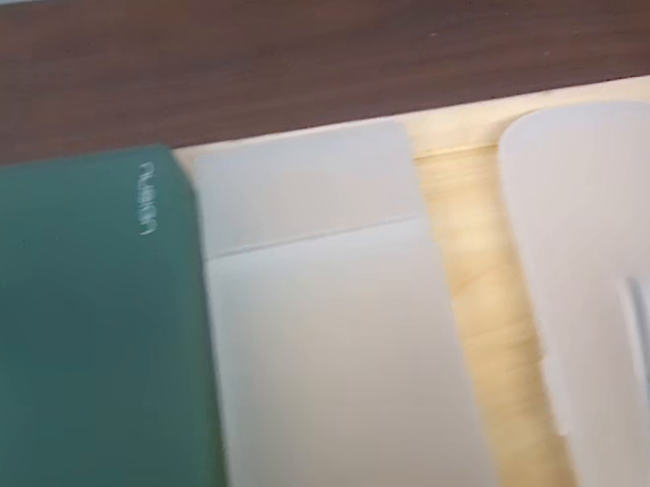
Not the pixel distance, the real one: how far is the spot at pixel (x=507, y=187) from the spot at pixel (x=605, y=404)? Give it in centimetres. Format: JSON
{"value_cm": 8.7}

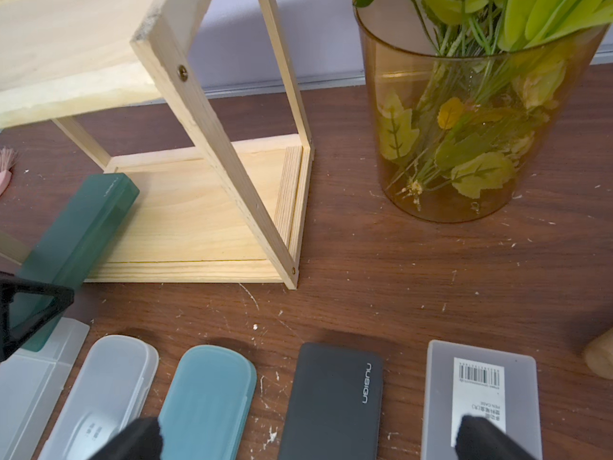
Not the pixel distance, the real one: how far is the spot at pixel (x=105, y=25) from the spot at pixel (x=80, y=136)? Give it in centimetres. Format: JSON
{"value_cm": 30.2}

